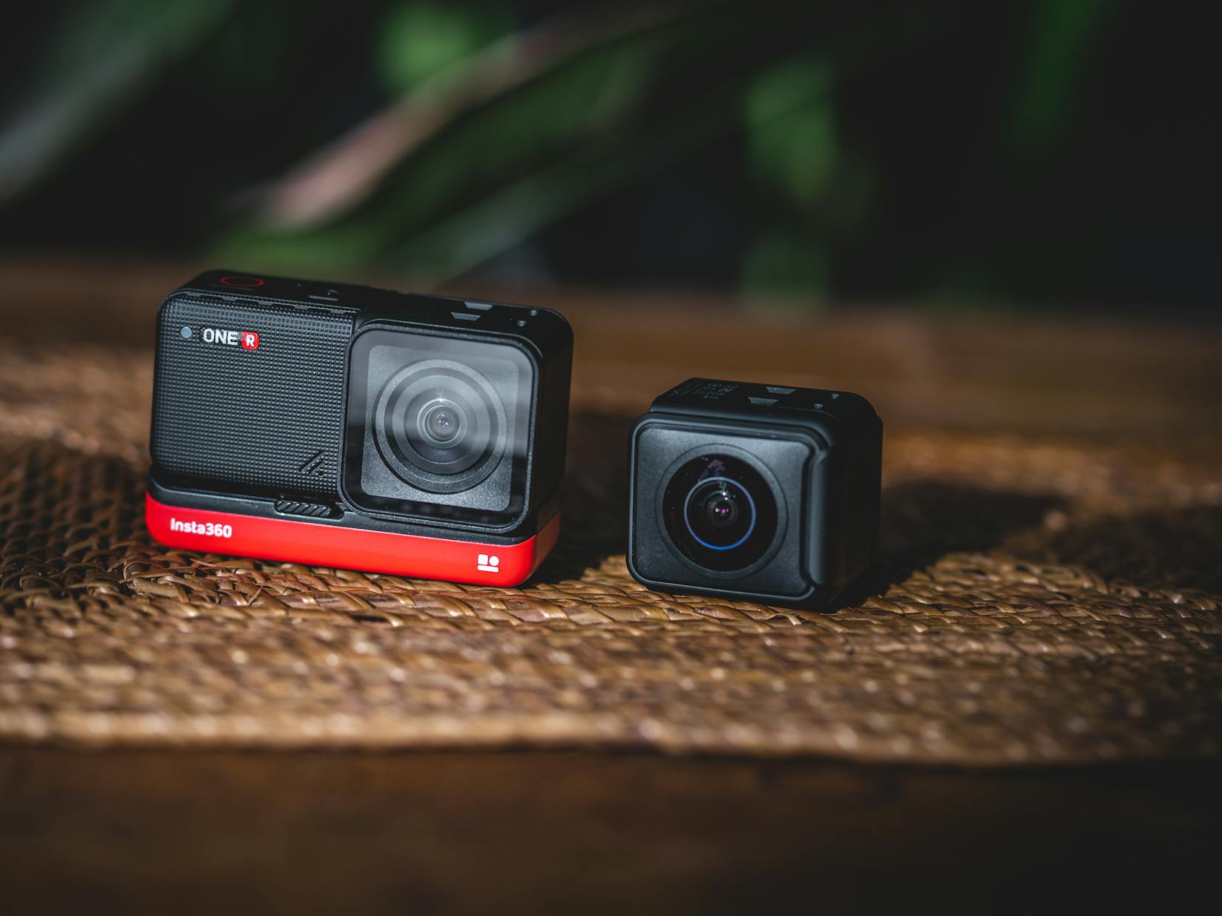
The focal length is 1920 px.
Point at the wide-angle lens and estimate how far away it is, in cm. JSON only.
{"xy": [721, 512], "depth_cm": 33.2}
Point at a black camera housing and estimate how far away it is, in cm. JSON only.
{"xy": [359, 426], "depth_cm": 34.1}
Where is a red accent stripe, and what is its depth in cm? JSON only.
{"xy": [349, 547], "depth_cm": 34.1}
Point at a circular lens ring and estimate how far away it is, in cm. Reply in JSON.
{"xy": [402, 401], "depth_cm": 33.9}
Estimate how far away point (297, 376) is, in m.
0.342
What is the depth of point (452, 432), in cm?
33.8
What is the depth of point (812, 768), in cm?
28.7
